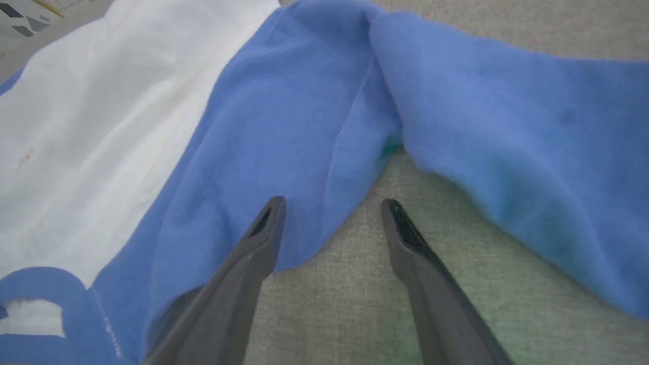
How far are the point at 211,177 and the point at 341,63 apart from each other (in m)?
0.081

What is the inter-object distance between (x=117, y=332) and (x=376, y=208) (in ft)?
0.423

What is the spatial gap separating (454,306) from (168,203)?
12.5 cm

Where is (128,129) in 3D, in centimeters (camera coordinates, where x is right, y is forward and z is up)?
(-12.0, 15.0, 3.2)

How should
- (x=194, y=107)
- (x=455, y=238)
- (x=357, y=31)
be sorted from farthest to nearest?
(x=194, y=107) → (x=357, y=31) → (x=455, y=238)

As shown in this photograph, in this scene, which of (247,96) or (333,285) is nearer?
(333,285)

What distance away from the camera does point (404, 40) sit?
87 mm

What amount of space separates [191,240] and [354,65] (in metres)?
0.106

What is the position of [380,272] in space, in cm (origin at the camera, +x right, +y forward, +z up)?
(2.2, 9.6, -3.5)

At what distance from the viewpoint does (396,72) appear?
0.289ft

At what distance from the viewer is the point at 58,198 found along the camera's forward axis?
0.146 m

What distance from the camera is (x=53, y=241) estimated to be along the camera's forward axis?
13.5 centimetres

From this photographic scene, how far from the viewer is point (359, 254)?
0.100 metres

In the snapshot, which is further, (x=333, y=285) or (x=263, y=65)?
(x=263, y=65)

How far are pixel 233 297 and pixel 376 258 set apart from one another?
56 millimetres

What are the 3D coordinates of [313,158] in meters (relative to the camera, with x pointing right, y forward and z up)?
(-0.004, 0.112, 0.010)

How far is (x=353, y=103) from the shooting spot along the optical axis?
0.113 m

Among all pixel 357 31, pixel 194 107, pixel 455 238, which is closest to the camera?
pixel 455 238

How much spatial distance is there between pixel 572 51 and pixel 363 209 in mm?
103

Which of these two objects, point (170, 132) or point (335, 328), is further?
point (170, 132)

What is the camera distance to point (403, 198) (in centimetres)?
10.0

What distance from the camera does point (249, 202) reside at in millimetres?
112

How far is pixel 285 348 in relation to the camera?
0.320ft
